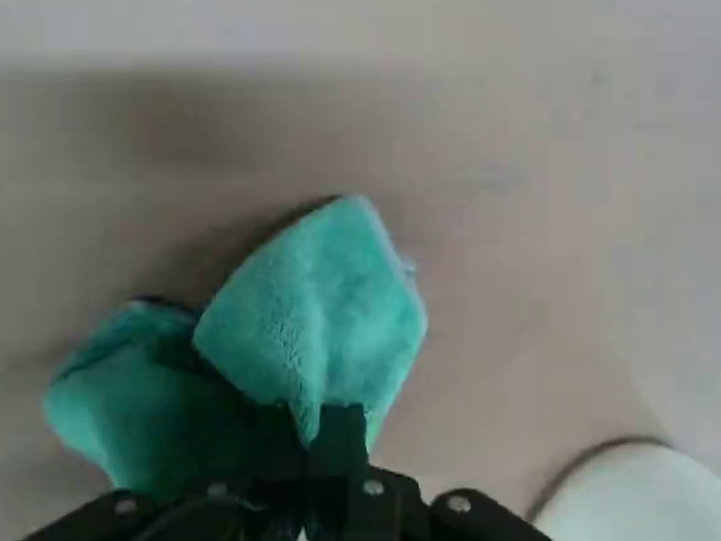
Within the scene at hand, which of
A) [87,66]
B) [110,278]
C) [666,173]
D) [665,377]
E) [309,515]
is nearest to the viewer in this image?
[309,515]

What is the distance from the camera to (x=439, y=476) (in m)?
0.291

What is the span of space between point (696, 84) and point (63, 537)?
0.910 ft

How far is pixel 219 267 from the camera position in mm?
194

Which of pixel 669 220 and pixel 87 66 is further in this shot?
pixel 669 220

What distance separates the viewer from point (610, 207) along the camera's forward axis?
0.796 feet

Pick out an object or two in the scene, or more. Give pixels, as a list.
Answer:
- cloth (300, 318)

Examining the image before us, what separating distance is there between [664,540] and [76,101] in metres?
0.338

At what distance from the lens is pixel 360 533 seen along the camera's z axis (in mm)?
86

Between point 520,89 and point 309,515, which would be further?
point 520,89

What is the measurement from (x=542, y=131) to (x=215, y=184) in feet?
0.442

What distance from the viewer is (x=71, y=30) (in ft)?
0.483

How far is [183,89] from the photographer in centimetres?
16.4

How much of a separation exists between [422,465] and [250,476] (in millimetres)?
196

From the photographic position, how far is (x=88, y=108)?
0.515 ft

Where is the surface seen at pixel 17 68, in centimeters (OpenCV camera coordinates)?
(-10.2, -6.0, 14.7)

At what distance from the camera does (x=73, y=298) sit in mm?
182

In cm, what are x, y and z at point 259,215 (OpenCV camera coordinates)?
(-3.8, -2.1, 19.0)
